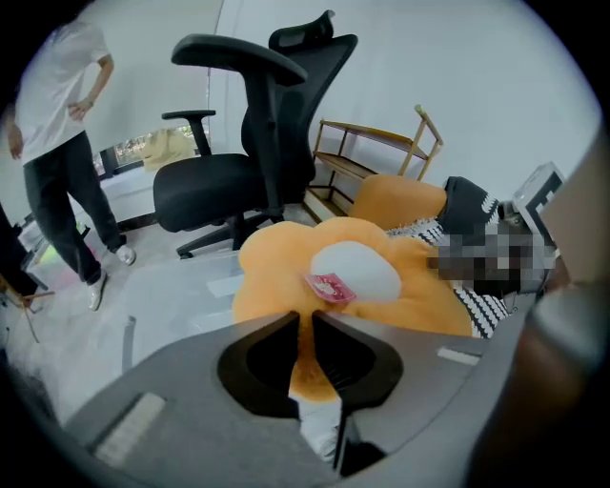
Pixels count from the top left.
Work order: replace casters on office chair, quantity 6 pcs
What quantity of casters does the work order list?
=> The work order lists 6 pcs.
Is it the point at x=322, y=203 or the wooden rack at x=376, y=132 that's farther from the camera?
=> point at x=322, y=203
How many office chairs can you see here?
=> There is one office chair.
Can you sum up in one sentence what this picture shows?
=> A gripper's black jaws point at a flower-shaped orange cushion with a small pink packet on it, with an office chair, a wooden rack and a standing person behind.
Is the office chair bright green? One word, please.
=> No
what is distance of the point at x=207, y=247 to the camera
Give it in cm. Number only.
=> 69.6
Is it the case that the black office chair at x=212, y=189 is closer to the camera than the pillow at x=362, y=276?
=> No.
